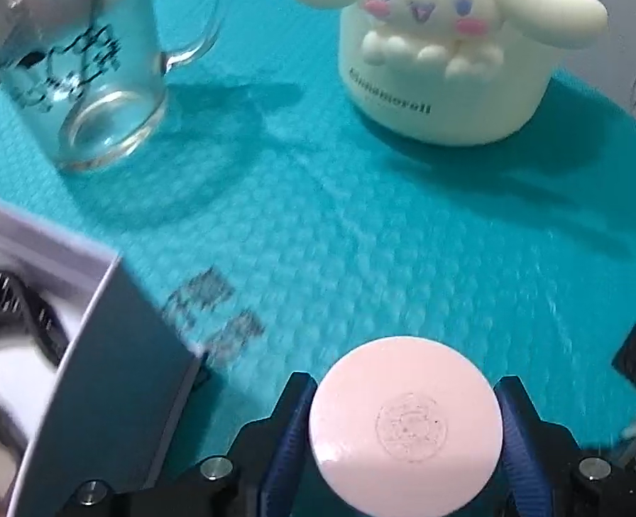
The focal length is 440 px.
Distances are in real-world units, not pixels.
As the crow flies, the spot at pixel (x=152, y=240) to the spot at pixel (x=439, y=190) is 0.12 meters.
Taking depth into account, the spot at pixel (x=323, y=394) and the spot at pixel (x=65, y=317) are 0.10 meters apart.
In camera coordinates, the spot at pixel (x=439, y=190) has a depth of 0.17 meters.
